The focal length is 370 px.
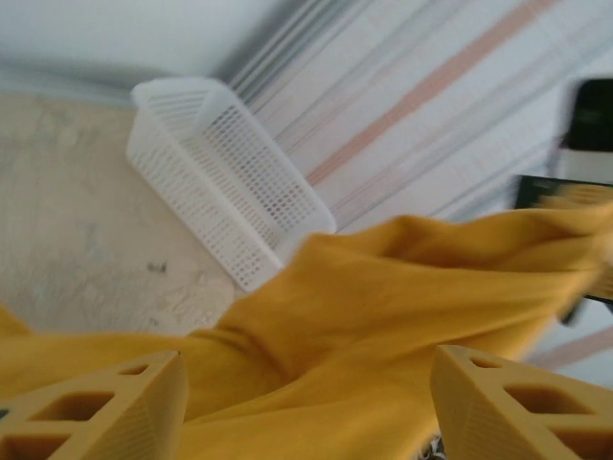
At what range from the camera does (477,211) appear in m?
0.67

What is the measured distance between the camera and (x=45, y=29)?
51.3 cm

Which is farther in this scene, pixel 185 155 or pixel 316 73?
pixel 316 73

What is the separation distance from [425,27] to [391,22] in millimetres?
63

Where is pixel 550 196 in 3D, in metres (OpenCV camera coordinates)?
(0.146, -0.018, 0.218)

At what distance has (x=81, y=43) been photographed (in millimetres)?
565

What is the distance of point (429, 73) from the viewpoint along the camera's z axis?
26.16 inches

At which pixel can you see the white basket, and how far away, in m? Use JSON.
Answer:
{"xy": [220, 172], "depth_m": 0.695}

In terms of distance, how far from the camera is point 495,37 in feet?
2.02

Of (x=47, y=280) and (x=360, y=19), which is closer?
(x=47, y=280)

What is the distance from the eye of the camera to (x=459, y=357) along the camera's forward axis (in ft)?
0.27

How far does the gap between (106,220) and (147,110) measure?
0.14 metres

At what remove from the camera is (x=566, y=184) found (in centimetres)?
22.0

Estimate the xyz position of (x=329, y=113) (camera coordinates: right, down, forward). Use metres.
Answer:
(0.053, -0.229, 0.749)

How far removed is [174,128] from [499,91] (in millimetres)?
554

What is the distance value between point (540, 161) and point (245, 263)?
51.5 cm

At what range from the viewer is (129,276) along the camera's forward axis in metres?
0.43

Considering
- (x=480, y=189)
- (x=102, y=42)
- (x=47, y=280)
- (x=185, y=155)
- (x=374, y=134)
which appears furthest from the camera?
(x=374, y=134)
